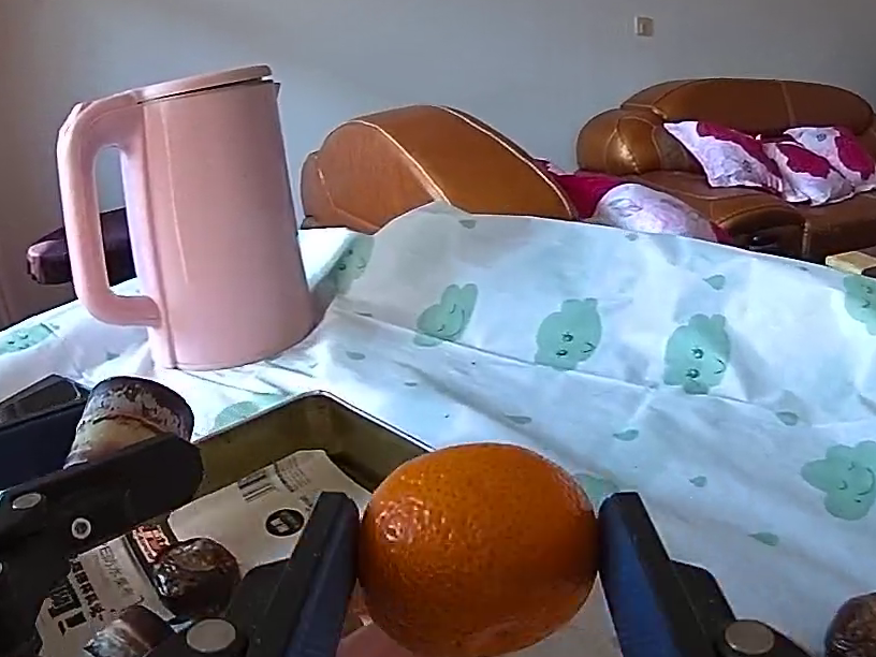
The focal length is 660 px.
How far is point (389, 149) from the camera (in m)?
1.47
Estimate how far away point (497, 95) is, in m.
2.58
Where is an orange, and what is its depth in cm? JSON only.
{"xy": [478, 551], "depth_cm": 10.4}
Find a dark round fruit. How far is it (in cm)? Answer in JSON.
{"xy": [875, 628], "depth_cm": 18.6}
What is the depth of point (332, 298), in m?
0.54
